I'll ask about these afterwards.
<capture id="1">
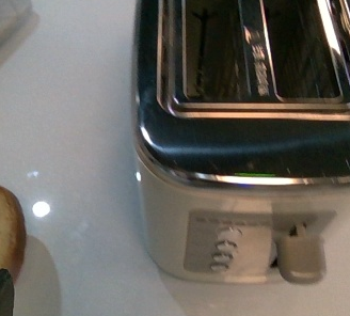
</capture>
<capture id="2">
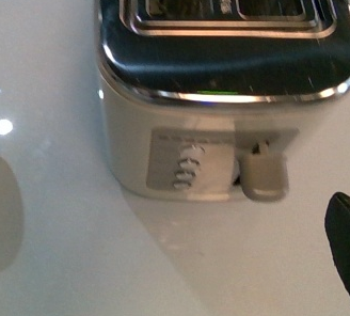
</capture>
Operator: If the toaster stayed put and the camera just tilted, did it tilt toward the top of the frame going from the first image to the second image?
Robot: No.
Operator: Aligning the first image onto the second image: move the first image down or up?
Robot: Up.
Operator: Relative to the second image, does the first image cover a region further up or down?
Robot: Up.
